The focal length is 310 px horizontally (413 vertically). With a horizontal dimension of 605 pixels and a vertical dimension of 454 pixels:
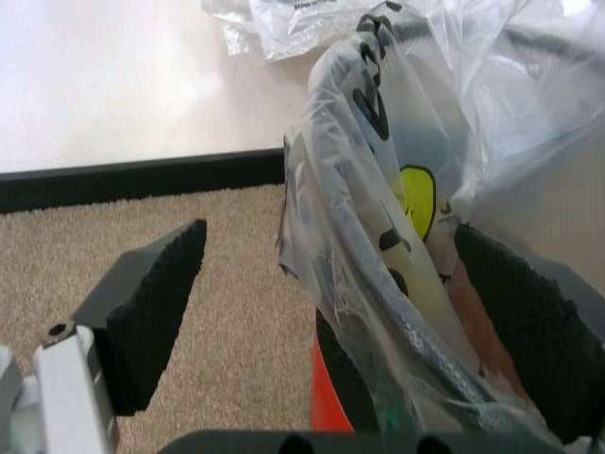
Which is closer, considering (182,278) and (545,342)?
(545,342)

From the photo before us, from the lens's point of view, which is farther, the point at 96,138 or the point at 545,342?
the point at 96,138

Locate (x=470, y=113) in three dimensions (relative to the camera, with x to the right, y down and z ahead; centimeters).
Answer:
(11.7, -6.0, 21.1)

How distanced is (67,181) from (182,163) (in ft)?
0.642

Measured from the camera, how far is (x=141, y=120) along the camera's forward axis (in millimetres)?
505

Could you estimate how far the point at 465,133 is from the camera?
0.703 ft

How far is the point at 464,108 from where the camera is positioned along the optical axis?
0.692 feet

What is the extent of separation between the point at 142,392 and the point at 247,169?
53.3cm

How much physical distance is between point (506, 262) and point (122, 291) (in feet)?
0.361

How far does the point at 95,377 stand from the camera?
68 millimetres

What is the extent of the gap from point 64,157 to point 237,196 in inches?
11.51

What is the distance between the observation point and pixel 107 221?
556 millimetres

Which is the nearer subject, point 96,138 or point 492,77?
point 492,77

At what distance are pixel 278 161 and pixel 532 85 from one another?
440 mm

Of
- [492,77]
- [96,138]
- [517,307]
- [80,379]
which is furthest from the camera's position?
[96,138]

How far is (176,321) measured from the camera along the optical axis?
0.099 m

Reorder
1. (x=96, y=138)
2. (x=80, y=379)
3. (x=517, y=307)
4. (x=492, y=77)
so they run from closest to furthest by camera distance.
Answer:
1. (x=80, y=379)
2. (x=517, y=307)
3. (x=492, y=77)
4. (x=96, y=138)

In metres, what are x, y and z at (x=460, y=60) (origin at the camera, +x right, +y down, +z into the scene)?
(0.107, -0.084, 0.204)

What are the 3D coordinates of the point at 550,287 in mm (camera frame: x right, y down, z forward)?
(65, 11, 79)

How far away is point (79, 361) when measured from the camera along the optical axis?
0.063 metres

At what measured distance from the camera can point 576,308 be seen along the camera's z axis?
0.242 ft

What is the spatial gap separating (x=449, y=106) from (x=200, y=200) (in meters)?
0.488

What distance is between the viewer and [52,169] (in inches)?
20.21
